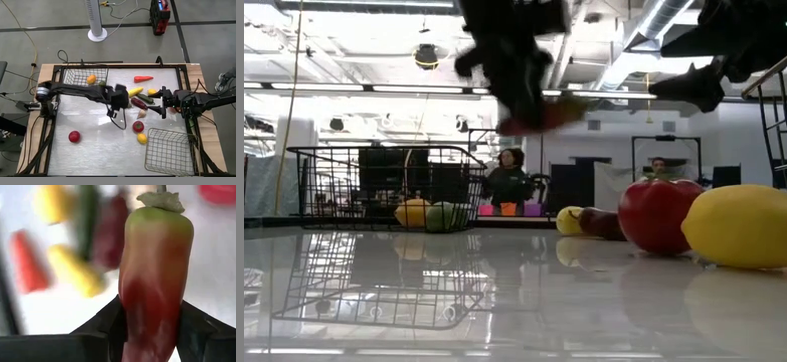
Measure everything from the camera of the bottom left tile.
Operator: How far away does the long red pepper at 153,278 sit from the point where this was shot? Report lengths in m. Format: JSON
Robot: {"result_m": 0.08}
Operator: closer to camera: the point at 115,281 or the point at 162,230? Format: JSON
Robot: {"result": "point at 162,230"}
Operator: How much farther from the camera is the point at 45,332 than the point at 137,269? Report lengths in m. Format: JSON
Robot: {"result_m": 0.26}
Operator: The point at 157,253 — depth? Report lengths in m. Format: JSON
Robot: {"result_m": 0.07}
Operator: Work out how far the point at 20,217 is from the camera's viewpoint. Report lengths in m. Format: JSON
Robot: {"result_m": 0.37}
Operator: Checking: how far is the point at 56,325 from my camera right now? Report lengths in m. Format: JSON
Robot: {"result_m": 0.33}
Operator: How far do you reckon the point at 162,230 is from the long red pepper at 153,278? Report lengths in m. Format: JSON
Robot: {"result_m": 0.02}
